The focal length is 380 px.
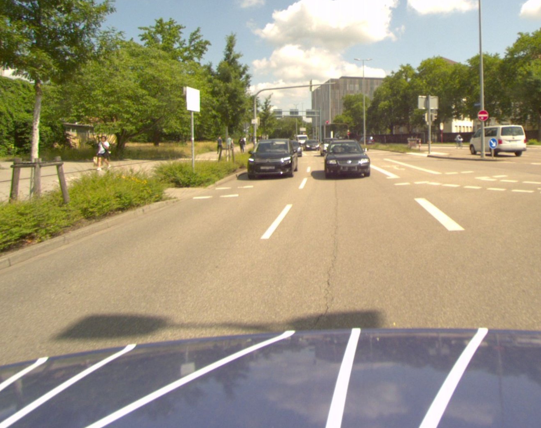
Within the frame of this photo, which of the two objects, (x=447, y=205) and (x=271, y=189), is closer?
(x=447, y=205)

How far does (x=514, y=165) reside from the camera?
16360 mm

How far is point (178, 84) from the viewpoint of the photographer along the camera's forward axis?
82.3ft

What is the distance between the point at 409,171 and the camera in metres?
16.6

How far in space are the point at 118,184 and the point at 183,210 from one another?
1.52 metres

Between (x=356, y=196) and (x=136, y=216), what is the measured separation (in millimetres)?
5347

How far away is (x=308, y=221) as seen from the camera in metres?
7.74

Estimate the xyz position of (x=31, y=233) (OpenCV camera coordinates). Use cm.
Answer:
(-339, 18, 673)

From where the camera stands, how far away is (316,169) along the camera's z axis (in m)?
19.8

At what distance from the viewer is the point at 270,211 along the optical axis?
9.21 m

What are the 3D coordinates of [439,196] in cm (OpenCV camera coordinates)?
(460, -38, 951)

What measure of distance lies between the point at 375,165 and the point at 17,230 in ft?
57.2

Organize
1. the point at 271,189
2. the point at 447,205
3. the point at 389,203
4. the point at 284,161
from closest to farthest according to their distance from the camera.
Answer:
the point at 447,205, the point at 389,203, the point at 271,189, the point at 284,161

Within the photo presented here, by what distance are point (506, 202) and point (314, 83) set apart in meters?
21.4

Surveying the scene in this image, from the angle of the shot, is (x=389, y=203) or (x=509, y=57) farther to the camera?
(x=509, y=57)

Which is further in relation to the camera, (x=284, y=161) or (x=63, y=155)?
(x=63, y=155)

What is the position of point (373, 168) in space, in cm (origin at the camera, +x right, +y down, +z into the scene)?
(568, -240, 1965)

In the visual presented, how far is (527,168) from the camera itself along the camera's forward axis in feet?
48.8

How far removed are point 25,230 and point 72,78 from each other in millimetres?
2596

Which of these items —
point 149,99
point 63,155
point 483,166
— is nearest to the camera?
point 483,166

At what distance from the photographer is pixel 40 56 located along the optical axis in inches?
274

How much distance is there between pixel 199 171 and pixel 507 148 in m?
16.9

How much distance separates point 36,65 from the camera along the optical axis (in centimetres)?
648
